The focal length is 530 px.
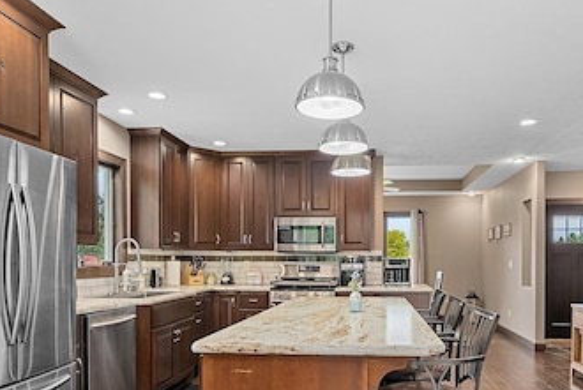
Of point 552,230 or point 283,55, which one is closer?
point 283,55

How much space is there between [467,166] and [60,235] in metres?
5.86

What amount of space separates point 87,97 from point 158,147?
1.35 metres

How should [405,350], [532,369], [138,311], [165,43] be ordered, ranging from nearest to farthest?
[405,350], [165,43], [138,311], [532,369]

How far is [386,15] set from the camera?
2.88m

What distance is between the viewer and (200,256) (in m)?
6.50

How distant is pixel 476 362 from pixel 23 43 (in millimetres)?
2733

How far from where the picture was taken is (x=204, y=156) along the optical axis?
20.8 feet

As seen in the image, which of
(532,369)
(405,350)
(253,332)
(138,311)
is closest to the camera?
(405,350)

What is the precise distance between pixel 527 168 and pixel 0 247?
6.49 m

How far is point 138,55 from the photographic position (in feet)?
11.9

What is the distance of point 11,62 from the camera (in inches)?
113

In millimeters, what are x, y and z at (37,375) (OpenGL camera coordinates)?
(-1177, -855, -2523)

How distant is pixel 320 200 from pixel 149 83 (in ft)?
8.53

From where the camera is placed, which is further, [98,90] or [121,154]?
[121,154]

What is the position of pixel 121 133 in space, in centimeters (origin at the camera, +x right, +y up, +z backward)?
(-163, 57, -548)

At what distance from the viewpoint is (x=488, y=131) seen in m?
5.19

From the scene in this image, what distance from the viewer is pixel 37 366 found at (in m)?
2.52

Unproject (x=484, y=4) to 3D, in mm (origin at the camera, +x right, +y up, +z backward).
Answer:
(992, 953, -2728)

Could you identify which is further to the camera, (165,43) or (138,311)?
(138,311)

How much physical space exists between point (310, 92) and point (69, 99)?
7.50 feet

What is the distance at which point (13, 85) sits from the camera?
113 inches

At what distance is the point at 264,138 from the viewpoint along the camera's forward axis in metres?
5.76
